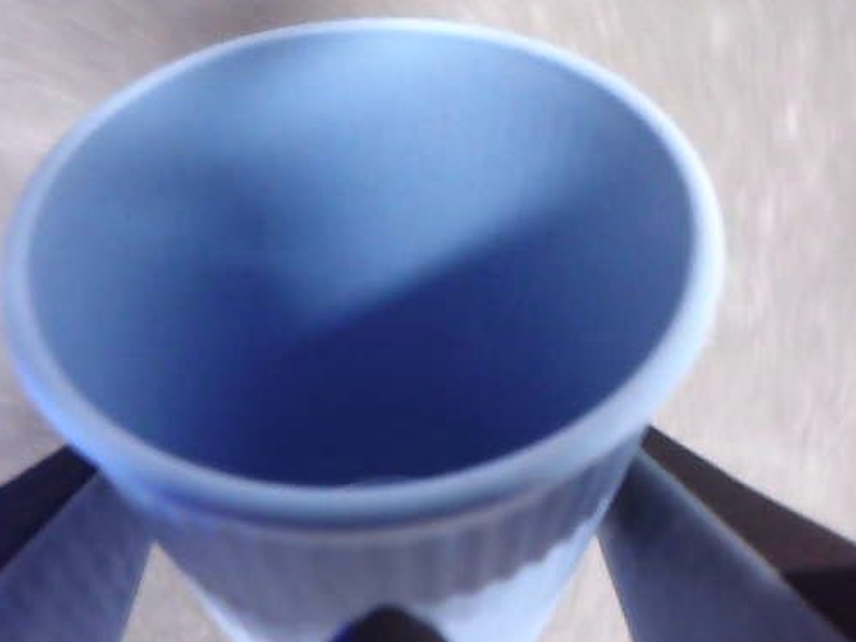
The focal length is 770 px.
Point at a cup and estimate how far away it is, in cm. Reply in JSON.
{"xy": [361, 289], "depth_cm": 14.1}
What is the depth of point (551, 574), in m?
0.089
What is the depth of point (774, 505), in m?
0.095
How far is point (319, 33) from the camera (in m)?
0.113
